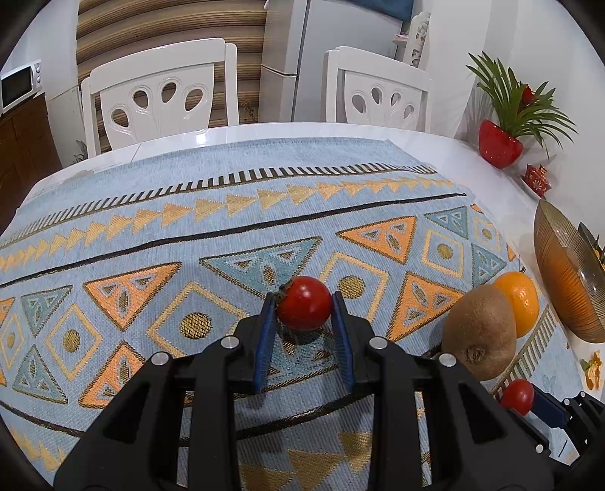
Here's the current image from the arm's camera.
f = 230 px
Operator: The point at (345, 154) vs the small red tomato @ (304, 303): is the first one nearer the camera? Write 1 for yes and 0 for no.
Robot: 0
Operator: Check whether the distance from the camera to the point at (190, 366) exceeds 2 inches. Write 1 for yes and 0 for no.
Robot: 1
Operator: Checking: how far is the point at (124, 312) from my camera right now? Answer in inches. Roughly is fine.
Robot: 4
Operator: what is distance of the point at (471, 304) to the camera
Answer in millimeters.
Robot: 101
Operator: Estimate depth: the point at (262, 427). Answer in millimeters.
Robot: 87
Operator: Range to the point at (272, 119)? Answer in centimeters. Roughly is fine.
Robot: 104
